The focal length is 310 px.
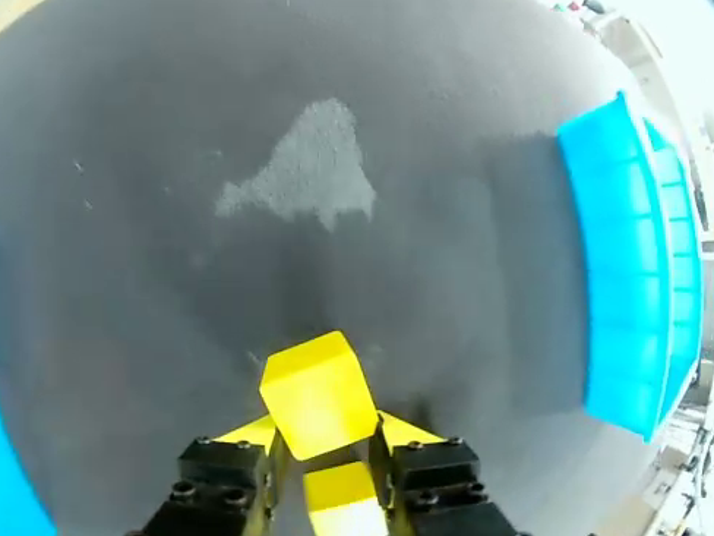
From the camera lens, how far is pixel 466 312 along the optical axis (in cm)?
14.8

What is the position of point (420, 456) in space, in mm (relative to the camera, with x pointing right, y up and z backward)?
(20, -53, -75)

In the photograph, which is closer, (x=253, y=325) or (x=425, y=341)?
(x=253, y=325)

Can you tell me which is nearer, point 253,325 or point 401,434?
point 401,434

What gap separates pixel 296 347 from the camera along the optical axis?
0.11 meters

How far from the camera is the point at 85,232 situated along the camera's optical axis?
0.10 metres

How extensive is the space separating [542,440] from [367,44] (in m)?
0.28

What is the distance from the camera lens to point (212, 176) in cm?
11.8

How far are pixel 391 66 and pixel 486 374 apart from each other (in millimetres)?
176

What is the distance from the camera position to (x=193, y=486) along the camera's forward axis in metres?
0.06

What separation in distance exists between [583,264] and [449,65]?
0.16 meters

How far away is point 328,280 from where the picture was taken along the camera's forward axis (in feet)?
0.42

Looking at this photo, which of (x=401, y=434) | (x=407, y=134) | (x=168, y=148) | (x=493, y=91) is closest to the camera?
(x=401, y=434)

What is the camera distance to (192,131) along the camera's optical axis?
0.12 m

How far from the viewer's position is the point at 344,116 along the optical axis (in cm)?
13.5

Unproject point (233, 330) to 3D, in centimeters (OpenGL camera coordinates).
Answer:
(-5.1, -2.5, -11.8)

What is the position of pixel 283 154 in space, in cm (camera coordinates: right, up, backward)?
(-3.1, 5.0, -12.6)

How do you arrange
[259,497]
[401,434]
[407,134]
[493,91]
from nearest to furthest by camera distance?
[259,497] → [401,434] → [407,134] → [493,91]

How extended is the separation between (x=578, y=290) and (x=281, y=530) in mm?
242

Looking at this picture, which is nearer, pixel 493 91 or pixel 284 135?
pixel 284 135

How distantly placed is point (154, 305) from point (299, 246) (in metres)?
0.07

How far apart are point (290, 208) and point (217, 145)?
1.77 inches

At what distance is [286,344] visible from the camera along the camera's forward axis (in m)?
0.12
